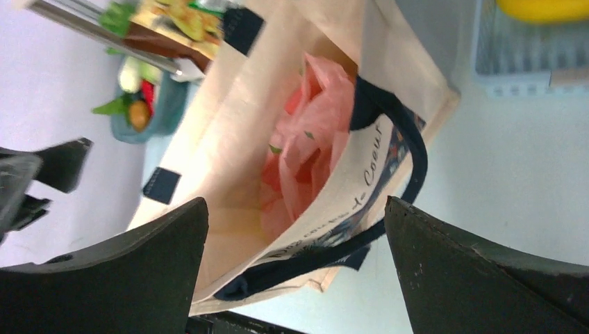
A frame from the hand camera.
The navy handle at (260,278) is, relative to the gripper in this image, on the left.
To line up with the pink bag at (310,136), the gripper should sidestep right.
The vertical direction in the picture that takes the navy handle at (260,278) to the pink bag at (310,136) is up.
